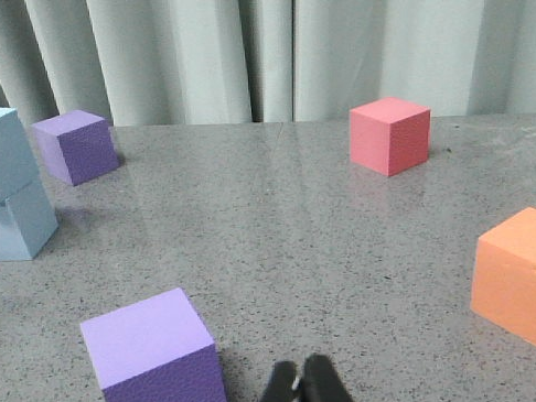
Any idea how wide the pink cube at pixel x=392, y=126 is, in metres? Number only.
0.083

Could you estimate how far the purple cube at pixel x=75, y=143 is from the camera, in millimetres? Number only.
591

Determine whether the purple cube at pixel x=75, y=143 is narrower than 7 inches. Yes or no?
yes

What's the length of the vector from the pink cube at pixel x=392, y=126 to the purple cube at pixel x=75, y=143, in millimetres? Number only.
338

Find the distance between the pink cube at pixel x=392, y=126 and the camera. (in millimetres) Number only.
550

